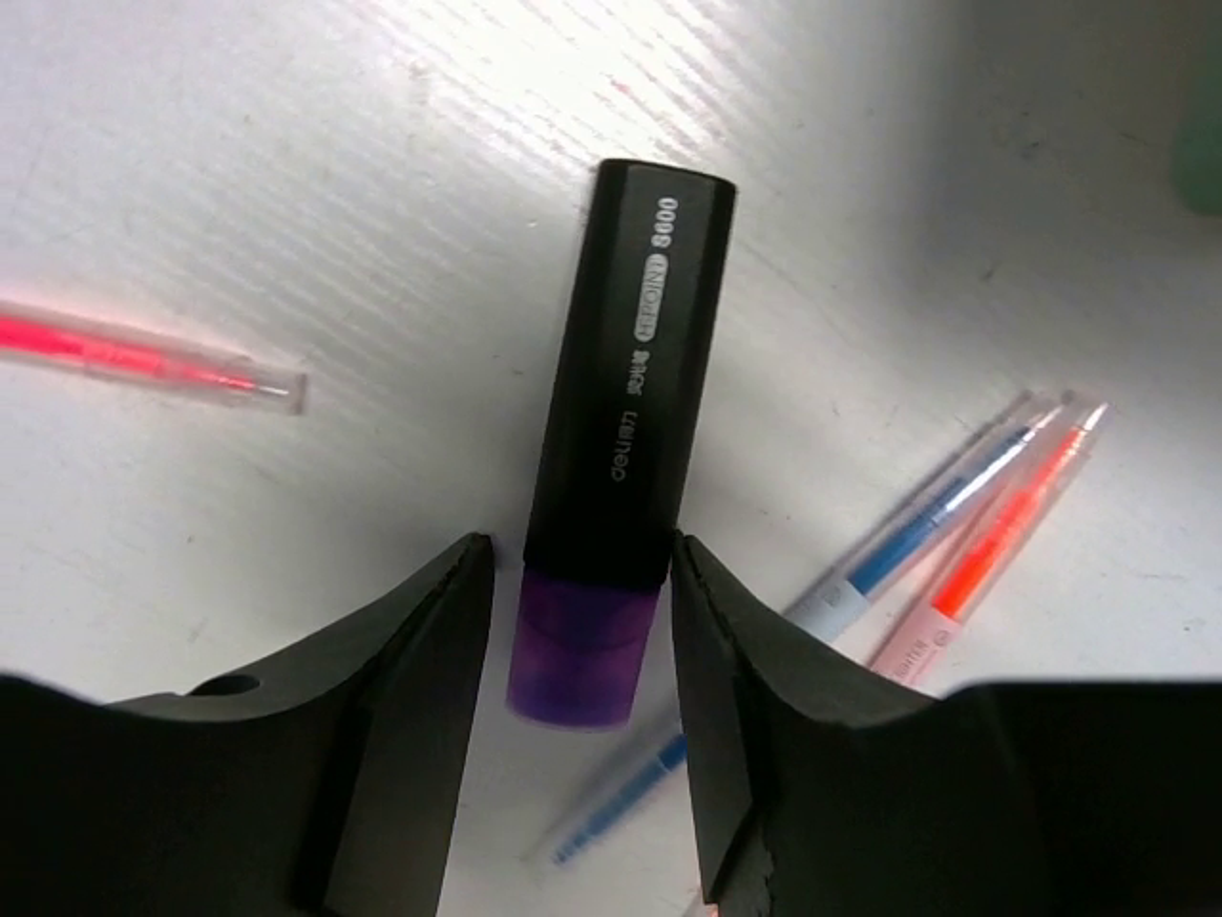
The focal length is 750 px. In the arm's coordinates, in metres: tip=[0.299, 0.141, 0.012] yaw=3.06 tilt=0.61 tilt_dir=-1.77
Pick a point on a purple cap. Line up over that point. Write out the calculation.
Purple cap: pixel (581, 654)
Going straight down, the gripper lands at: (579, 553)
Error right in the picture ~ 0.000 m
Error up in the picture ~ -0.014 m
Picture right, in the arm's axes = (cos(yaw), sin(yaw)) = (cos(3.06), sin(3.06)) = (-0.997, 0.082)
Picture up, in the arm's axes = (-sin(yaw), cos(yaw)) = (-0.082, -0.997)
Move = error right * picture right + error up * picture up = 0.000 * (-0.997, 0.082) + (-0.014) * (-0.082, -0.997) = (0.001, 0.014) m
Goal = tip + move = (0.299, 0.141) + (0.001, 0.014) = (0.300, 0.155) m
Distance to move = sqrt(0.001**2 + 0.014**2) = 0.014 m
Lined up before the move (within 0.02 m)? 0.014 < 0.02, so yes
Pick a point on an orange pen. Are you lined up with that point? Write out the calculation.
Orange pen: pixel (1011, 516)
Going straight down, the gripper lands at: (579, 553)
Error right in the picture ~ 0.090 m
Error up in the picture ~ 0.006 m
Picture right, in the arm's axes = (cos(yaw), sin(yaw)) = (cos(3.06), sin(3.06)) = (-0.997, 0.082)
Picture up, in the arm's axes = (-sin(yaw), cos(yaw)) = (-0.082, -0.997)
Move = error right * picture right + error up * picture up = 0.090 * (-0.997, 0.082) + 0.006 * (-0.082, -0.997) = (-0.090, 0.001) m
Goal = tip + move = (0.299, 0.141) + (-0.090, 0.001) = (0.209, 0.142) m
Distance to move = sqrt((-0.090)**2 + 0.001**2) = 0.090 m
Lined up (within 0.02 m)? 0.090 >= 0.02, so no
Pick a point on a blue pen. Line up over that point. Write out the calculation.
Blue pen: pixel (938, 526)
Going straight down, the gripper lands at: (579, 553)
Error right in the picture ~ 0.074 m
Error up in the picture ~ 0.005 m
Picture right, in the arm's axes = (cos(yaw), sin(yaw)) = (cos(3.06), sin(3.06)) = (-0.997, 0.082)
Picture up, in the arm's axes = (-sin(yaw), cos(yaw)) = (-0.082, -0.997)
Move = error right * picture right + error up * picture up = 0.074 * (-0.997, 0.082) + 0.005 * (-0.082, -0.997) = (-0.074, 0.001) m
Goal = tip + move = (0.299, 0.141) + (-0.074, 0.001) = (0.225, 0.142) m
Distance to move = sqrt((-0.074)**2 + 0.001**2) = 0.074 m
Lined up before the move (within 0.02 m)? 0.074 >= 0.02, so no
